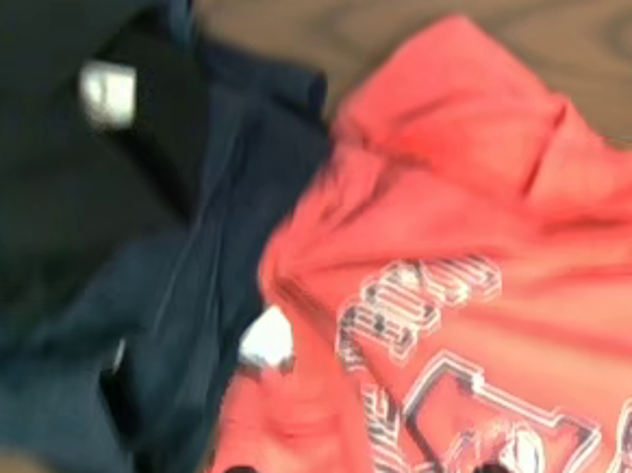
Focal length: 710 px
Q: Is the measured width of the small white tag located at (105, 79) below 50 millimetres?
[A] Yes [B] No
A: [A]
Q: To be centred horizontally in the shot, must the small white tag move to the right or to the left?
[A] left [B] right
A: [B]
